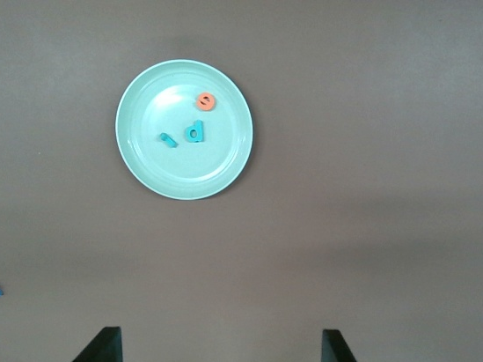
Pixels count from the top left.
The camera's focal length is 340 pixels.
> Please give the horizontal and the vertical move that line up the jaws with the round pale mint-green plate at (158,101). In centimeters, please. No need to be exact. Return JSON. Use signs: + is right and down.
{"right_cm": -12, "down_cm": -18}
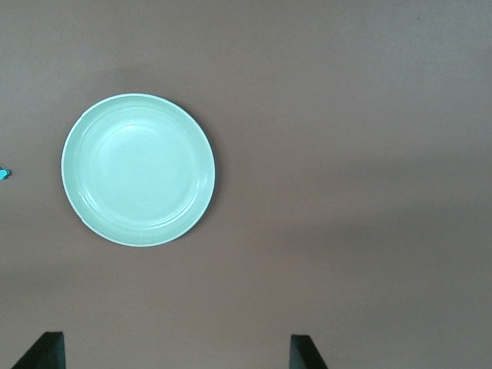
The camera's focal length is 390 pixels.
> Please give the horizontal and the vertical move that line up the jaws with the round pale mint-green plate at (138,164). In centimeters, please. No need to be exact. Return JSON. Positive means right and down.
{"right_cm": -8, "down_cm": -7}
